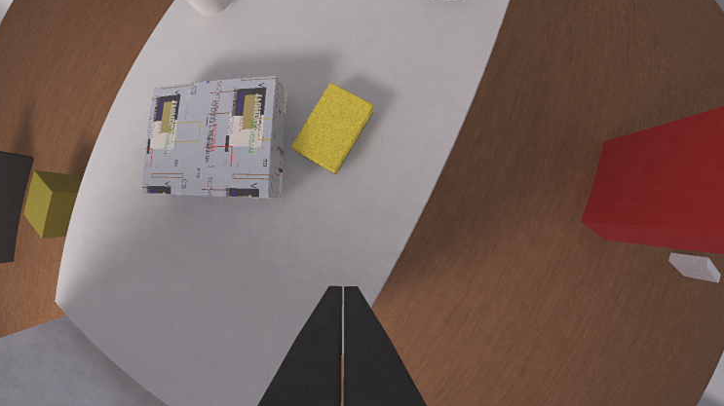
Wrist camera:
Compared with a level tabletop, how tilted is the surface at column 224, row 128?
around 0 degrees
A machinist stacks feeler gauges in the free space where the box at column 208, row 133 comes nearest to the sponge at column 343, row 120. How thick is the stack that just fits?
around 16 millimeters
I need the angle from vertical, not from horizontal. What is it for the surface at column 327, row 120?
around 90 degrees
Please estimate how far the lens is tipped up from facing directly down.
around 1 degree
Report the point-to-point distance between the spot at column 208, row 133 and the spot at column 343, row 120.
around 160 millimeters
